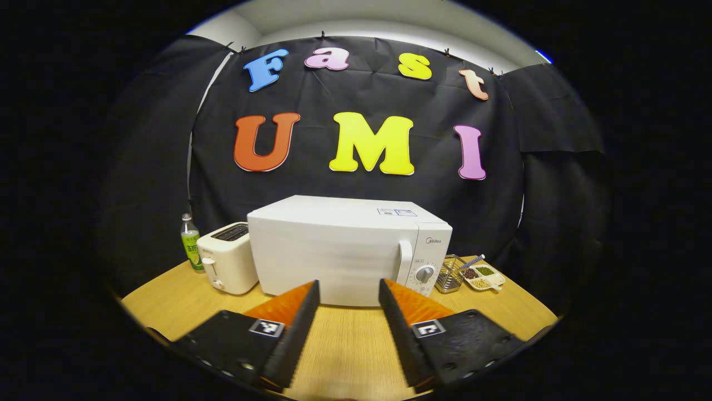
### Tell me how far it is between the checked-handled utensil at column 473, row 261 and point column 470, row 151. (Unit: centimetres) Roughly is fine.
Roughly 59 centimeters in a straight line.

### Need to know the nearer one: point column 281, row 292 or point column 426, row 165.
Pretty sure it's point column 281, row 292.

### What's the distance to the microwave oven at column 342, row 250 from the camera position? (Unit: centimetres) Roughly is fine.
Approximately 31 centimeters.

### How much farther from the viewer is point column 319, row 171 than the white toaster at column 227, row 257? (Unit: centimetres) Roughly is fine.
Around 39 centimeters deeper.

### Depth comparison between the checked-handled utensil at column 473, row 261 and point column 331, row 328: which is farther?
the checked-handled utensil at column 473, row 261

### What's the distance to point column 231, row 252 from the camera position? (Unit: centimetres) Roughly is fine.
I'd say 31 centimeters.

### Is the camera closer to point column 470, row 151 than to point column 332, row 307? True or false?
False

### how far apart point column 331, row 328 and point column 281, row 292
(Unit: centimetres) Roughly is fine.
Somewhere around 15 centimeters.

